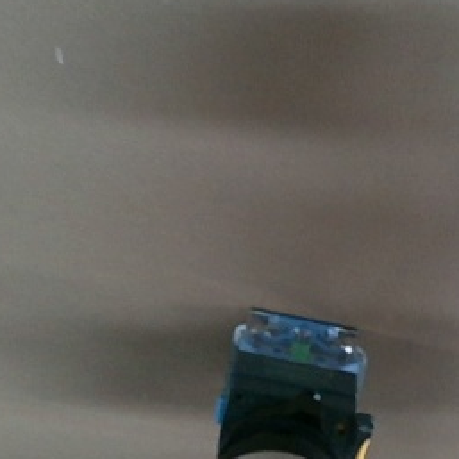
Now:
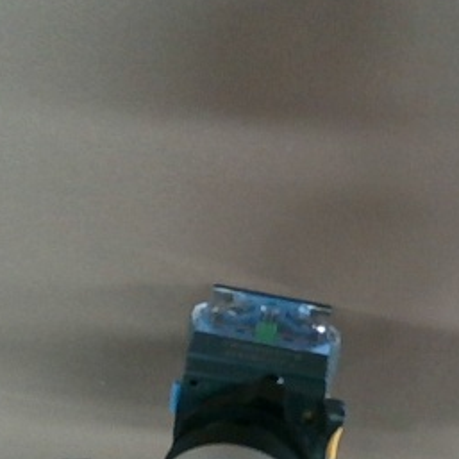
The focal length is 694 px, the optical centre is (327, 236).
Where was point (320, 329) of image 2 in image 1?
[348, 349]
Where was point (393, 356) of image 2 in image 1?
[413, 373]
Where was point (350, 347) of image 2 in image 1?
[374, 363]
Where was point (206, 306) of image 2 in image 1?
[245, 327]
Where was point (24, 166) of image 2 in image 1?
[82, 201]
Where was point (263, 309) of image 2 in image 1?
[296, 331]
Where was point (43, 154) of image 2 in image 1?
[100, 190]
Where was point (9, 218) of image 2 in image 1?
[67, 247]
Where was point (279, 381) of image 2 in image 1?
[316, 397]
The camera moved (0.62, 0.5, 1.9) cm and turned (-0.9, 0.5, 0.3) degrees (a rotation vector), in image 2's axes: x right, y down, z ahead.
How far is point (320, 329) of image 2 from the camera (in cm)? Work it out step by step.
Match in image 1: (348, 349)
Lens distortion: small
Corrected for the turn = (348, 349) rotated by (0.9, -0.5, -0.3) degrees = (342, 338)
Parallax in x = 342 − 320 = 22 px
Pixels from centre = 342 − 327 = 15 px
Depth = (focal length × move right − pixels from centre × move ahead) / parallax = (694 × 0.62 − 15 × 1.9) / 22 = (430.28 − 28.5) / 22 = 401.78 / 22 = 18.3 cm
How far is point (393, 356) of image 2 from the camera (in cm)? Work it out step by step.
Match in image 1: (413, 373)
Lens distortion: small
Corrected for the turn = (413, 373) rotated by (0.9, -0.5, -0.3) degrees = (407, 361)
Parallax in x = 407 − 393 = 14 px
Pixels from centre = 407 − 327 = 80 px
Depth = (focal length × move right − pixels from centre × move ahead) / parallax = (694 × 0.62 − 80 × 1.9) / 14 = (430.28 − 152) / 14 = 278.28 / 14 = 19.9 cm
